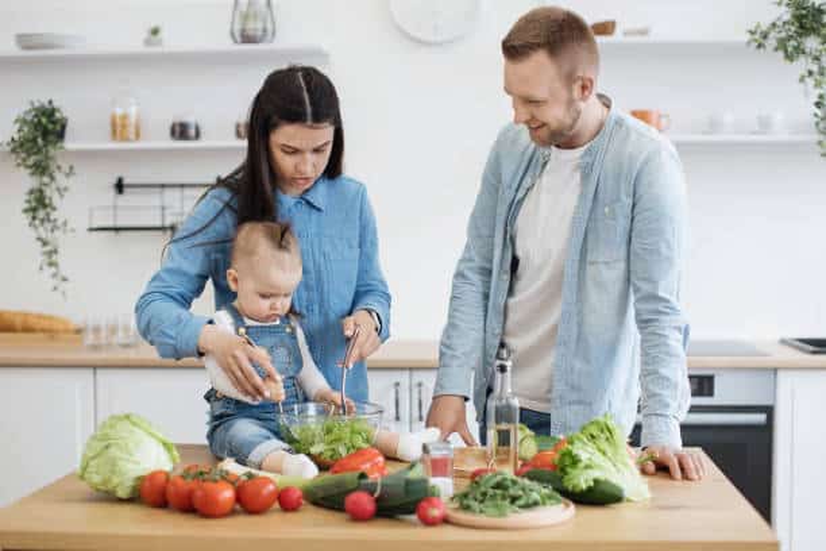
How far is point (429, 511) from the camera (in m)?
1.643
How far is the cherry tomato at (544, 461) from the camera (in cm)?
185.1
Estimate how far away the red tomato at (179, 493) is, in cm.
171.7
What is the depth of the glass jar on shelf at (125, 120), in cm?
412.9
